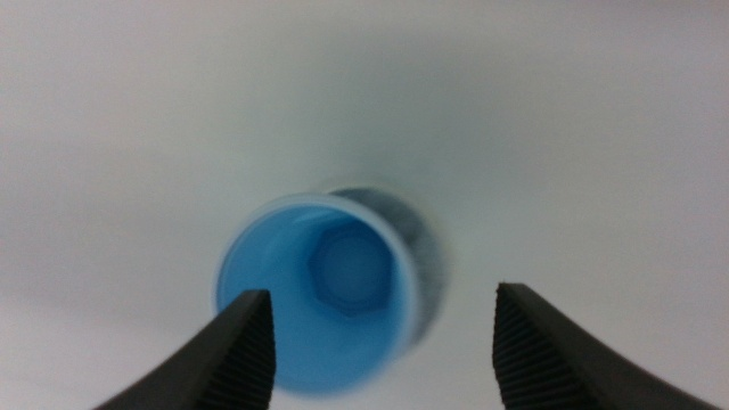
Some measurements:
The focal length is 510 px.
> Quick one: depth of the cup?
[a] 502 millimeters
[b] 249 millimeters
[c] 1013 millimeters
b
> Check: the cup lies to the left of the end effector?
[a] No
[b] Yes
b
